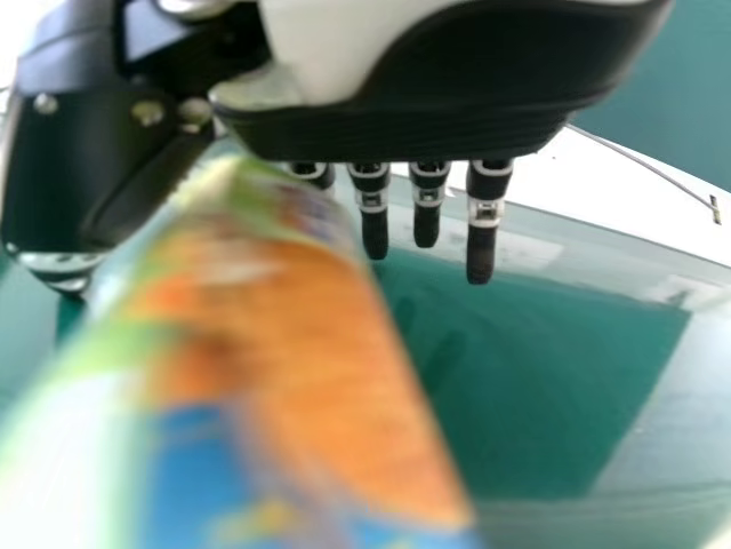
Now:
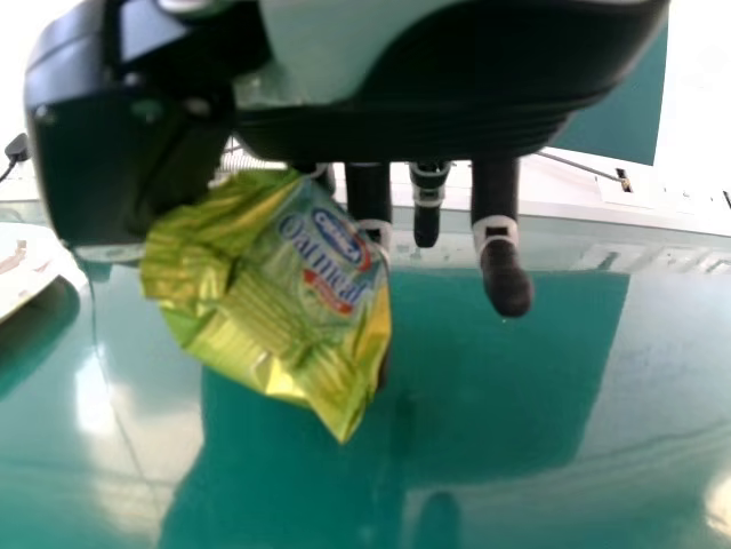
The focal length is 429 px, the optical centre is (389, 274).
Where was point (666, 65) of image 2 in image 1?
out of view
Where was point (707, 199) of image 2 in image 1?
out of view
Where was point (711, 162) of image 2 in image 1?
out of view
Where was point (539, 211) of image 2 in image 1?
[623, 226]
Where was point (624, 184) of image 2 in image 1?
[715, 214]
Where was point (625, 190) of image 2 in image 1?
[715, 221]
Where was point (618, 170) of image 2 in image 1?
[711, 197]
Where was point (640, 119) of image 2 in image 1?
out of view
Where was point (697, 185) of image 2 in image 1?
out of view
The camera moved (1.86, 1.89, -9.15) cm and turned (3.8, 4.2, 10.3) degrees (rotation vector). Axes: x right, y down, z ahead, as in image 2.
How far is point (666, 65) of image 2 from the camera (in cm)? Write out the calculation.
In image 1: out of view, so can't triangulate
Estimated depth ≈ 63.1 cm
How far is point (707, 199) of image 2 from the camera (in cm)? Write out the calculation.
In image 1: out of view, so can't triangulate
Estimated depth ≈ 67.6 cm
